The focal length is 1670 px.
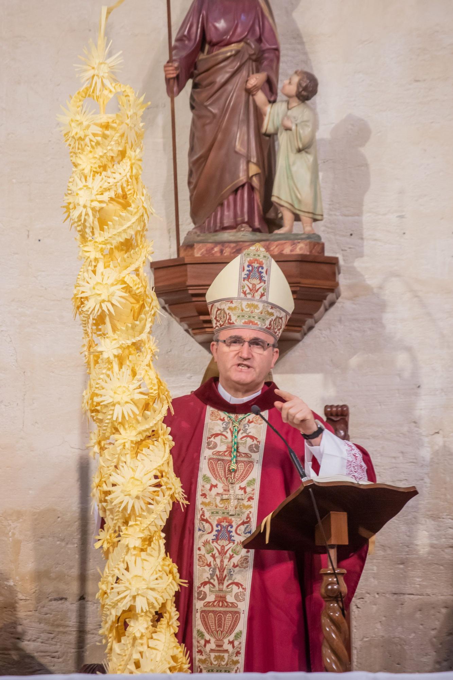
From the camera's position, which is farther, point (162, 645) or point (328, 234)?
point (328, 234)

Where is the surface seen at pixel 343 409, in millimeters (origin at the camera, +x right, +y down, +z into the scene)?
(549, 325, 7867)

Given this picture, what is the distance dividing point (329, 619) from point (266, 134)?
4.30m

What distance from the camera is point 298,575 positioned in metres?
6.54

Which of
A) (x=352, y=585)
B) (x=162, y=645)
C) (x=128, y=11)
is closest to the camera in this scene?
(x=162, y=645)

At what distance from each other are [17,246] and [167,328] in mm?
1022

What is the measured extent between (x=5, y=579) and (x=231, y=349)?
2822 millimetres

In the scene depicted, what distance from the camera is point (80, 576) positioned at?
9.18m

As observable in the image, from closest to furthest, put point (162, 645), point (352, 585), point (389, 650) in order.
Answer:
1. point (162, 645)
2. point (352, 585)
3. point (389, 650)

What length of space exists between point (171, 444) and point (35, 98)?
566 centimetres

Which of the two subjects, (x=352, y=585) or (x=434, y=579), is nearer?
(x=352, y=585)

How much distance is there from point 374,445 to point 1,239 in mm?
2522

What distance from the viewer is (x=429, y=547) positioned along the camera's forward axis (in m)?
8.93

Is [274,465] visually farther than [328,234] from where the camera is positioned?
No

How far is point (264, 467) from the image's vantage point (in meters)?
6.92

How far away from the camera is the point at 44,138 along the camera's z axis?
32.8ft

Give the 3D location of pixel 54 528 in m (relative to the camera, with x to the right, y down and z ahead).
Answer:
(-0.95, 1.05, 9.30)

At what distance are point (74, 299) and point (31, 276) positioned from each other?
17.2 feet

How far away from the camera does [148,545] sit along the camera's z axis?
4562 millimetres

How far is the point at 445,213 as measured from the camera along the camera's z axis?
31.1 ft

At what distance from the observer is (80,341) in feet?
32.0

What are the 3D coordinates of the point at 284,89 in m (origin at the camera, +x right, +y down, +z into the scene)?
(0.30, -1.28, 8.55)

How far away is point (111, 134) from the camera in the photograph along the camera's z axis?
4.52 metres
